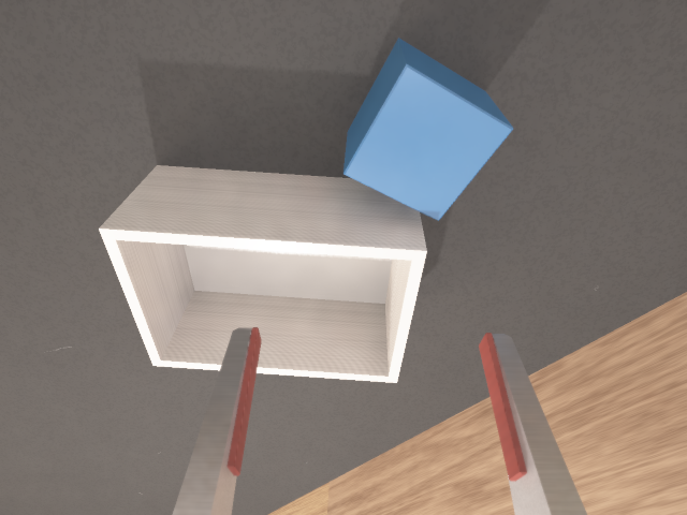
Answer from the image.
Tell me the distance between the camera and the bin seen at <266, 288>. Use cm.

25.3

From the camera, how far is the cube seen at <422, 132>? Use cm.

14.4

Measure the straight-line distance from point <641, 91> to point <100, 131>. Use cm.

24.8

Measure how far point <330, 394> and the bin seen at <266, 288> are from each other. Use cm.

12.4

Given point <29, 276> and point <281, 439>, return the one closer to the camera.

point <29, 276>

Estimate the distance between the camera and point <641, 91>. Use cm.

17.4

